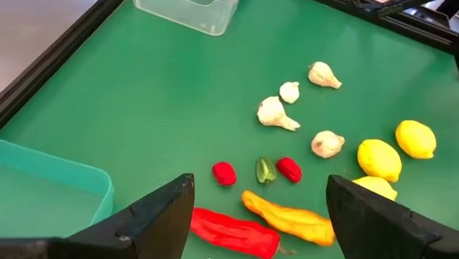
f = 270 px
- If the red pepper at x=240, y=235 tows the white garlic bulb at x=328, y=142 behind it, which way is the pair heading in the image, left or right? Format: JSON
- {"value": "left"}
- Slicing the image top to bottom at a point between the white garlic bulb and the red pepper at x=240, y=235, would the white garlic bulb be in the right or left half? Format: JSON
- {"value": "right"}
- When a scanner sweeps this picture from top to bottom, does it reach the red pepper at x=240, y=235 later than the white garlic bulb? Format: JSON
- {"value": "yes"}
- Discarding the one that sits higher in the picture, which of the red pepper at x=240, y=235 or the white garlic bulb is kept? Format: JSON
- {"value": "the red pepper"}
